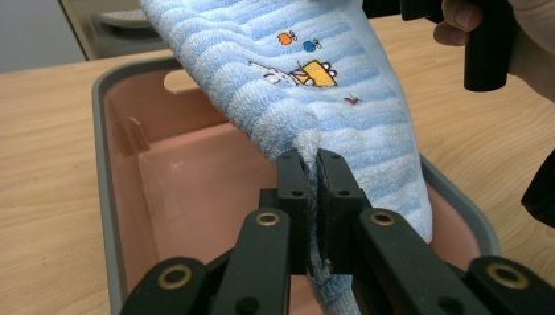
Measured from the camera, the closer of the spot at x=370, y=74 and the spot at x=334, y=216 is the spot at x=334, y=216.
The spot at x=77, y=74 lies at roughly 38.9 centimetres from the camera.
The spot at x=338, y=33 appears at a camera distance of 19.0 centimetres.
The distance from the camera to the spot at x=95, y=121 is 19.8 centimetres.
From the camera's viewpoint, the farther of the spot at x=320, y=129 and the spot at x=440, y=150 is the spot at x=440, y=150.
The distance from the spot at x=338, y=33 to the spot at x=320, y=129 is 9.0 centimetres.
